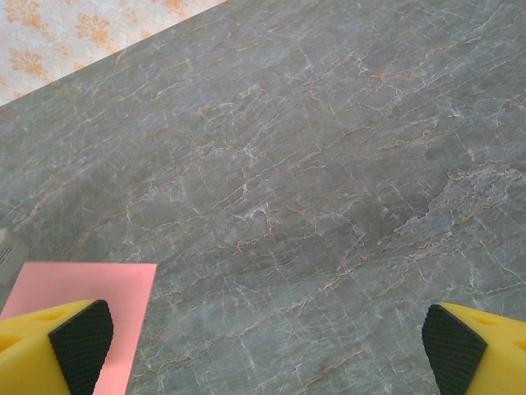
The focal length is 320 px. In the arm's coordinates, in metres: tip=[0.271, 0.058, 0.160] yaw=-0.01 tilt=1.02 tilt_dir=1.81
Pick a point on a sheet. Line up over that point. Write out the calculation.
Sheet: pixel (82, 284)
Where the gripper would land: (349, 350)
Error right in the picture ≈ -0.256 m
Error up in the picture ≈ 0.065 m
Picture right, in the arm's axes = (cos(yaw), sin(yaw)) = (cos(-0.01), sin(-0.01)) = (1.000, -0.010)
Picture up, in the arm's axes = (-sin(yaw), cos(yaw)) = (0.010, 1.000)
Move = error right · picture right + error up · picture up = -0.256 · (1.000, -0.010) + 0.065 · (0.010, 1.000) = (-0.255, 0.068) m
Target = tip + move = (0.271, 0.058) + (-0.255, 0.068) = (0.016, 0.126) m
Length of the move = √((-0.255)² + 0.068²) = 0.264 m
Lined up to begin with (within 0.02 m)? 0.264 ≥ 0.02, so no
